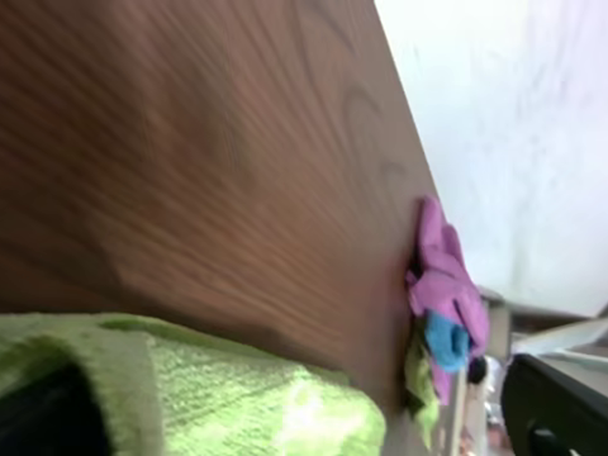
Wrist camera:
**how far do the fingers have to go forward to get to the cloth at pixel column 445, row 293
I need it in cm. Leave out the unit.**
32.4

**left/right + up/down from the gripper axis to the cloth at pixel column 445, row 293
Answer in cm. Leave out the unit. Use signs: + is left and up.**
-16.1, -20.4

